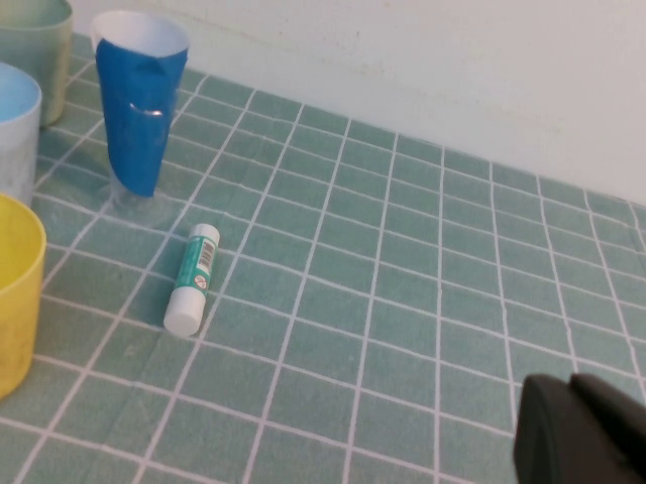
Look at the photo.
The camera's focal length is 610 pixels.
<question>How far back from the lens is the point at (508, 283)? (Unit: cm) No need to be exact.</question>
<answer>Approximately 48 centimeters</answer>
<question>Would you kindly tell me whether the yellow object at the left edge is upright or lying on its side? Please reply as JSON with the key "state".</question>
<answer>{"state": "upright"}</answer>
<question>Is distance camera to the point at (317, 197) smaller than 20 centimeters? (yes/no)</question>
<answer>No</answer>
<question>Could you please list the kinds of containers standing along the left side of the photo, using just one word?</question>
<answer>Cups</answer>
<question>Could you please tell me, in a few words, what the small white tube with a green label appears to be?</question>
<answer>A glue stick</answer>
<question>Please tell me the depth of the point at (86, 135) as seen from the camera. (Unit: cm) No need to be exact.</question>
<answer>Approximately 49 centimeters</answer>
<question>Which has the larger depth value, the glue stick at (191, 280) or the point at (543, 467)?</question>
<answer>The glue stick at (191, 280)</answer>
